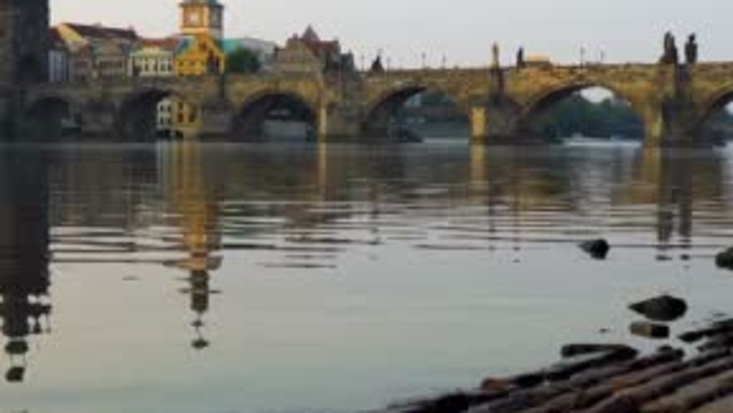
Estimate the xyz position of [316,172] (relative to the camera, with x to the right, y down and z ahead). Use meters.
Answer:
(-1.76, -1.21, 50.32)

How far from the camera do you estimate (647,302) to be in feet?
42.9

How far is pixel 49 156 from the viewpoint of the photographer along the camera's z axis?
68.4m

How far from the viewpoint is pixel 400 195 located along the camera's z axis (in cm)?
3452

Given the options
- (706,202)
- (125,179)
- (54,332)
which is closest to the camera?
(54,332)

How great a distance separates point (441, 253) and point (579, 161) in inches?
2161

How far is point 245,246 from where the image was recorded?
18.9 meters

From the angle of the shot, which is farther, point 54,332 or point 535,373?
point 54,332

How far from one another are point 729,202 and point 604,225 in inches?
370

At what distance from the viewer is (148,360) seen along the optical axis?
32.0 ft

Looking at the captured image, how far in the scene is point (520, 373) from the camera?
377 inches

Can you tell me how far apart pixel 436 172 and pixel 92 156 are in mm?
23090

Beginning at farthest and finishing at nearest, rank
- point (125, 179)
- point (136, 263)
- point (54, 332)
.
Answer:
1. point (125, 179)
2. point (136, 263)
3. point (54, 332)

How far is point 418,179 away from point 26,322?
111ft

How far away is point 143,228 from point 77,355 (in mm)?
12261

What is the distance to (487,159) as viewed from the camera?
71449mm

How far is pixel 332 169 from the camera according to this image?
175 feet

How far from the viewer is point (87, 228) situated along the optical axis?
2171 centimetres

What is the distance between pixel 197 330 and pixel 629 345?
3.34 meters

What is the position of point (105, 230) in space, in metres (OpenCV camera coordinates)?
(-3.92, 0.36, 21.29)

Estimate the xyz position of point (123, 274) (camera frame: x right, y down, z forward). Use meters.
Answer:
(-2.60, 0.72, 15.13)

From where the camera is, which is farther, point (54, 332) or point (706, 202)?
point (706, 202)
